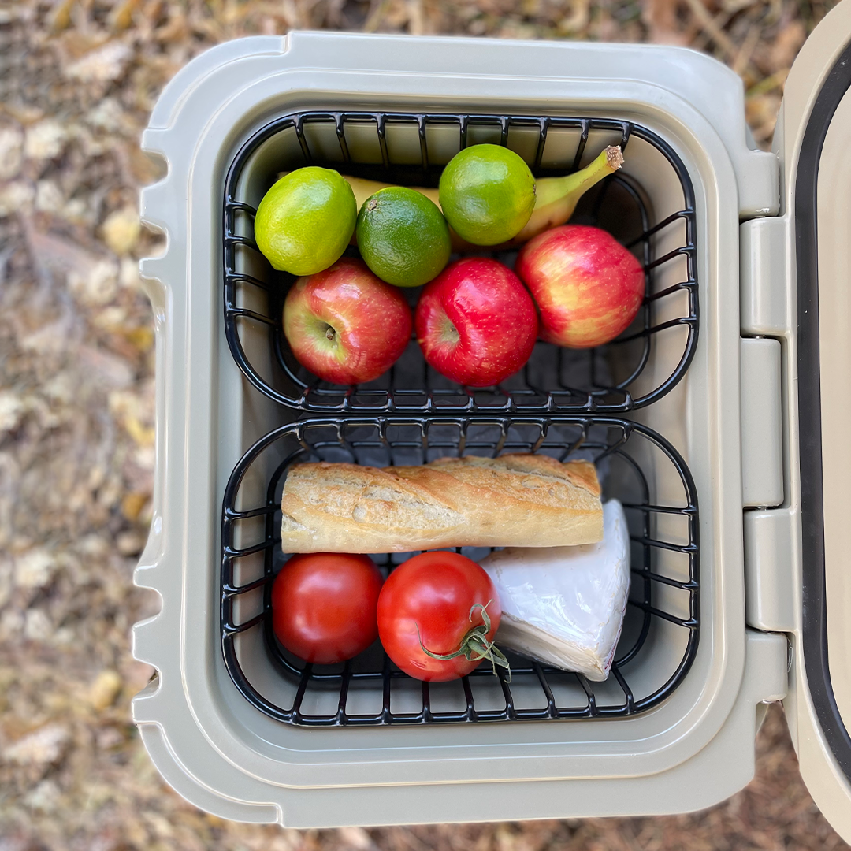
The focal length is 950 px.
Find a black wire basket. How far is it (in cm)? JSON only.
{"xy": [479, 691], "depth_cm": 58.0}
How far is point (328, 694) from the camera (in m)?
0.580
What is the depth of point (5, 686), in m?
0.755
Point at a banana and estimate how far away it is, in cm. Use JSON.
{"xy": [546, 198], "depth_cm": 57.6}
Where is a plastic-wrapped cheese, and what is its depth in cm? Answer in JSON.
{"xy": [565, 598], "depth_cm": 57.9}
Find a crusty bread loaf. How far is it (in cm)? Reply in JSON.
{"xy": [439, 506], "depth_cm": 56.5}
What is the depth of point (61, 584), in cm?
75.6
